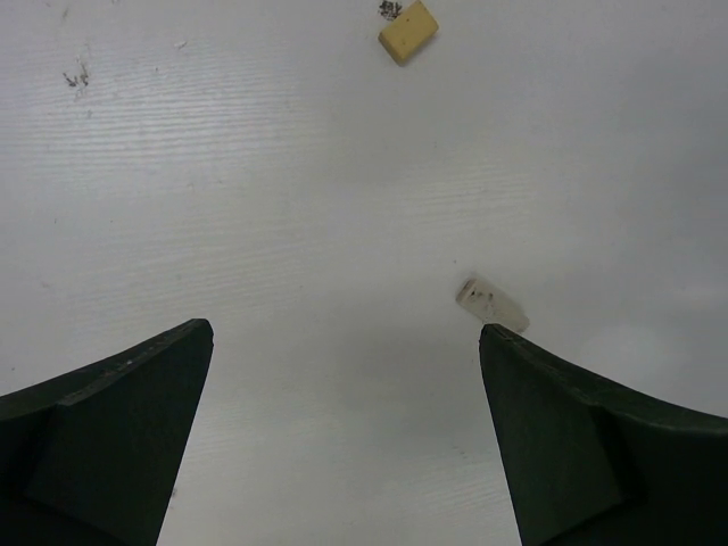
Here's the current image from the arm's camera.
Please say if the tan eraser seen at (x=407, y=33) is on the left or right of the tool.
right

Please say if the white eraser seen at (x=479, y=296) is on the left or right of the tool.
right

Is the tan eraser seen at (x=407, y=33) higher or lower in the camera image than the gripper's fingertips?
higher

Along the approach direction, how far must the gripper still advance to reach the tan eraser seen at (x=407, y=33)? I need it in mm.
215 millimetres

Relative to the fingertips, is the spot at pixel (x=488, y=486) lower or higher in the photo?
lower

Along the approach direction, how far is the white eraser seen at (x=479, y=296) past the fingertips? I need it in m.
0.108 metres

